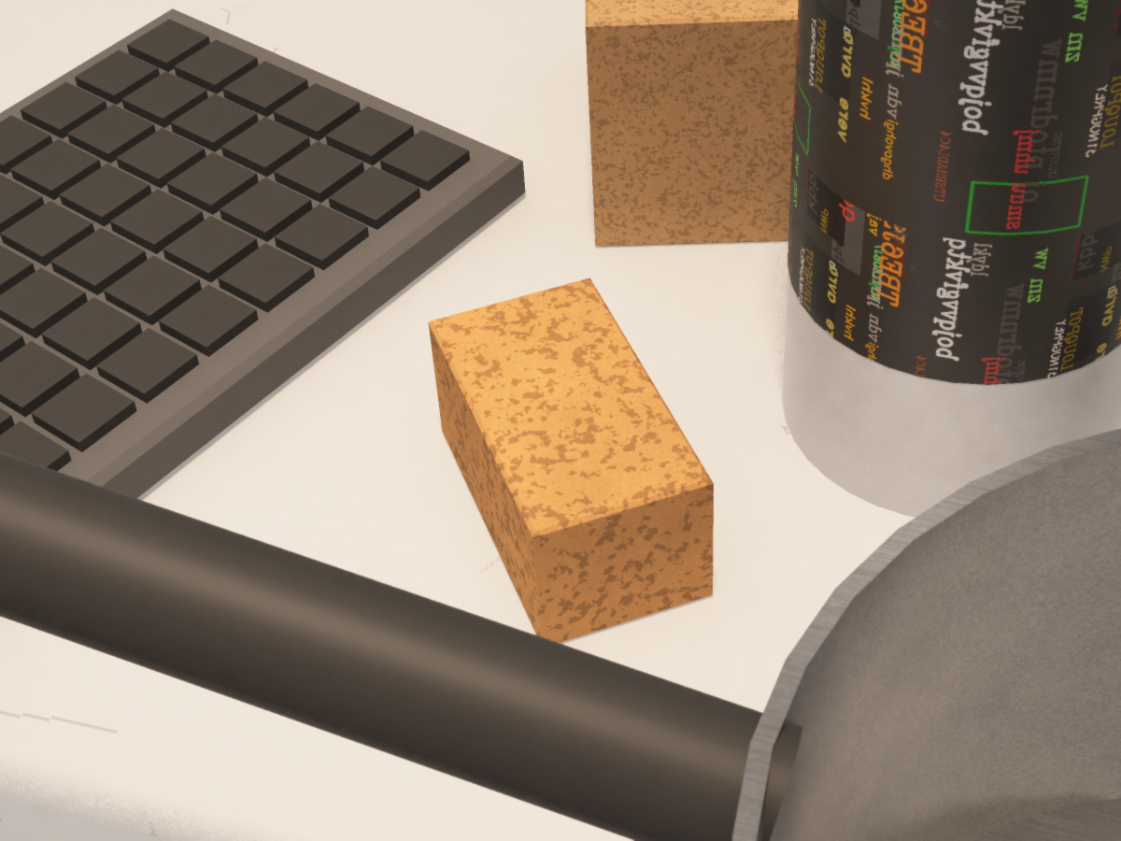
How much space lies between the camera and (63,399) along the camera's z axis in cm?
42.0

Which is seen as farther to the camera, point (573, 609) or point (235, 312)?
point (235, 312)

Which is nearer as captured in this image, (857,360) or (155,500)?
(857,360)

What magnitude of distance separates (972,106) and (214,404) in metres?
0.184

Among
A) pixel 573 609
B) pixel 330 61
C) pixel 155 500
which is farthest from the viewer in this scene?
pixel 330 61

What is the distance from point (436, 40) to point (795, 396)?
0.192 m

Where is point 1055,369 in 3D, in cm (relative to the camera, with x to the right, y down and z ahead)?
(9.8, -1.0, 37.4)

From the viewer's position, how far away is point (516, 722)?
24.8 centimetres

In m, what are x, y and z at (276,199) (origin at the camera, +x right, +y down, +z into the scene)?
(-0.070, -0.055, 0.469)

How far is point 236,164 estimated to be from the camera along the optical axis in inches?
18.92

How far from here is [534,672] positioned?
0.251 meters

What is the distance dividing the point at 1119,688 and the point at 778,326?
15.0 centimetres

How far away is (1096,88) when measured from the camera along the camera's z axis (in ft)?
1.077

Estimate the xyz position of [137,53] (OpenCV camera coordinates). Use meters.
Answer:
(-0.117, -0.101, 0.523)

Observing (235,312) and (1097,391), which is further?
(235,312)

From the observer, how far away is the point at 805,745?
0.881ft

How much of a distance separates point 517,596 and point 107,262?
0.138 metres

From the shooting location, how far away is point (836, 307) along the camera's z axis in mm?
381

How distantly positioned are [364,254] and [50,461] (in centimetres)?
9.4

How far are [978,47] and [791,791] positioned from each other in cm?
13.5

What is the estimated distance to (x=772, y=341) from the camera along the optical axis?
44.7cm

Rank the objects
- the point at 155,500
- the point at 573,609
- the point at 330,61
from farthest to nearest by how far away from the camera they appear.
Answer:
the point at 330,61
the point at 155,500
the point at 573,609

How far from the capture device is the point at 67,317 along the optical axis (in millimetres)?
440
